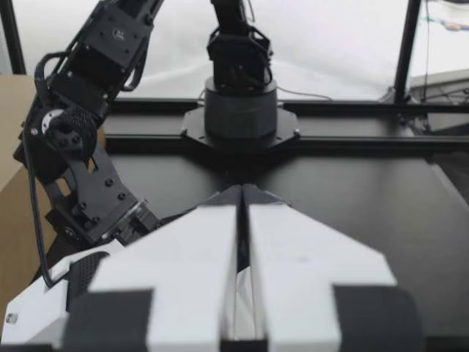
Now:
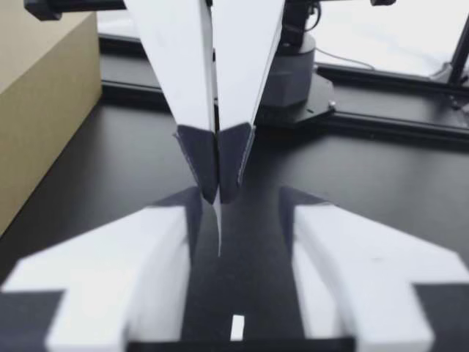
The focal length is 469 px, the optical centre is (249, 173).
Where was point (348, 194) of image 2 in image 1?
[318, 200]
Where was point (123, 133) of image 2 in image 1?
[127, 176]
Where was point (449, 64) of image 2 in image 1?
[393, 87]
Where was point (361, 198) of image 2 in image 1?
[329, 201]
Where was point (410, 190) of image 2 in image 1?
[369, 190]
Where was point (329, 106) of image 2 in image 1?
[294, 133]
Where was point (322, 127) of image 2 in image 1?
[292, 151]
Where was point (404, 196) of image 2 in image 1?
[363, 196]
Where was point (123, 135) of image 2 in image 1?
[127, 177]
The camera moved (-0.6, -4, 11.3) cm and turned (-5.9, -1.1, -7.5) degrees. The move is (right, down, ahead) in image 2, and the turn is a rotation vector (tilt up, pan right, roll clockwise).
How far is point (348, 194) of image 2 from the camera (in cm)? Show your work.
In image 1: (318, 200)
Lens distortion: small
Corrected for the turn = (318, 200) rotated by (5.9, 1.1, 7.5) degrees = (326, 161)
Parallax in y = 161 − 194 = -33 px
Pixels from centre = 161 − 173 = -12 px
Depth = (focal length × move down − pixels from centre × move ahead) ÷ parallax = (469 × (-4) − (-12) × 11.3) ÷ (-33) = (-1876 − (-135.6)) ÷ (-33) = -1740.4 ÷ (-33) = 52.7 cm
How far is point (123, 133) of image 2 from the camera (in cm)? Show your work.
In image 1: (127, 176)
Lens distortion: small
Corrected for the turn = (127, 176) rotated by (5.9, 1.1, 7.5) degrees = (140, 112)
Parallax in y = 112 − 133 = -21 px
Pixels from centre = 112 − 173 = -61 px
Depth = (focal length × move down − pixels from centre × move ahead) ÷ parallax = (469 × (-4) − (-61) × 11.3) ÷ (-21) = (-1876 − (-689.3)) ÷ (-21) = -1186.7 ÷ (-21) = 56.5 cm
